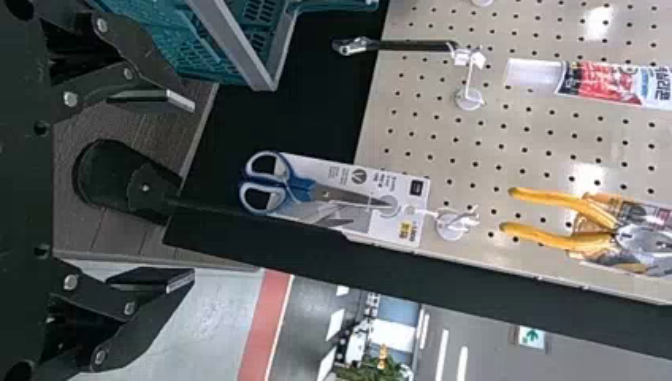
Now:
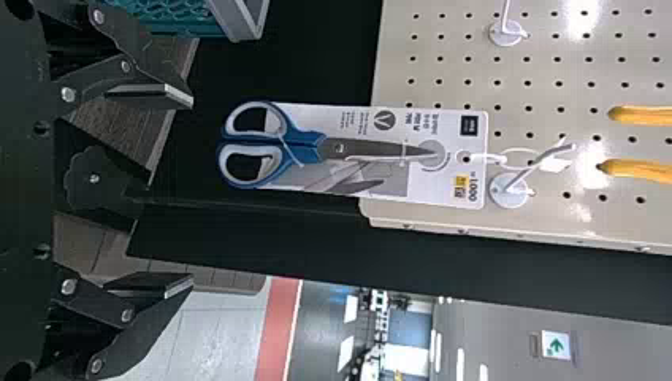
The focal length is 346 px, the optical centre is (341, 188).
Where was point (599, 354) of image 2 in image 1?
[571, 346]
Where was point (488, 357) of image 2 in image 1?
[470, 341]
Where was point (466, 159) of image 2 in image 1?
[411, 212]
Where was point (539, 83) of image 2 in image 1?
[486, 144]
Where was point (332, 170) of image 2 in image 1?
[319, 208]
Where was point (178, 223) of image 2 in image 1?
[203, 222]
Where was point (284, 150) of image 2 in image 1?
[286, 190]
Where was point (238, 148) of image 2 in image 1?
[253, 185]
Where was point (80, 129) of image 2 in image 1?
[136, 152]
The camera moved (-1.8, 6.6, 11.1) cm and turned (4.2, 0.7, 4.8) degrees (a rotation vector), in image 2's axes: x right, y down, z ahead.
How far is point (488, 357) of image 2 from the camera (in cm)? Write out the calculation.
Same point in image 1: (470, 341)
Lens distortion: small
Without the rotation = (470, 341) rotated by (-4.2, -0.7, -4.8) degrees = (483, 360)
Parallax in x = 483 − 488 = -5 px, too small to triangulate
Depth by eye ≈ 340.8 cm
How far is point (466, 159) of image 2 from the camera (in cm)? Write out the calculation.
Same point in image 1: (411, 212)
Lens distortion: small
Without the rotation = (411, 212) rotated by (-4.2, -0.7, -4.8) degrees = (410, 232)
Parallax in y = 232 − 159 = 73 px
Pixels from centre = 232 − 188 = 44 px
Depth = (focal length × move down − pixels from centre × move ahead) ÷ parallax = (346 × 6.6 − 44 × 11.1) ÷ 73 = (2283.6 − 488.4) ÷ 73 = 1795.2 ÷ 73 = 24.6 cm
